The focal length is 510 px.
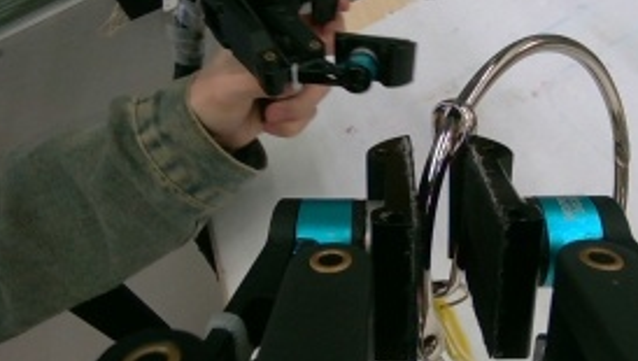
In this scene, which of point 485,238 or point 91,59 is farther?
point 91,59

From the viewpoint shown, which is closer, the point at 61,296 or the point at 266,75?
the point at 266,75

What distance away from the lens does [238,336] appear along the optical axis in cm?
6.8

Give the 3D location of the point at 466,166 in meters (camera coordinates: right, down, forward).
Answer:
(0.031, -0.003, 0.102)

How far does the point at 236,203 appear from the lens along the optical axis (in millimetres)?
459

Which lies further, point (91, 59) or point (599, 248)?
point (91, 59)

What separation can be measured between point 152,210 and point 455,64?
0.289 meters

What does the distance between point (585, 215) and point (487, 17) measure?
45.2 cm

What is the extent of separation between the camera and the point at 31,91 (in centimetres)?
224.2

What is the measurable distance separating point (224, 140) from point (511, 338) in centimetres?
27.1

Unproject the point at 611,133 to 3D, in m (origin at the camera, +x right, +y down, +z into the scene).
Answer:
(0.217, -0.034, 0.352)

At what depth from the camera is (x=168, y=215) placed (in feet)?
1.123

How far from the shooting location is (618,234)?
7.3cm

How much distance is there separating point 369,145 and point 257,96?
0.531 ft

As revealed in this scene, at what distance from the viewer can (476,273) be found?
0.090 m

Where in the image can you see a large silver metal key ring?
[539,115]

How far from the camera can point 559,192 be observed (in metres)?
0.343

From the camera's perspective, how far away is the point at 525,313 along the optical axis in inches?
3.09
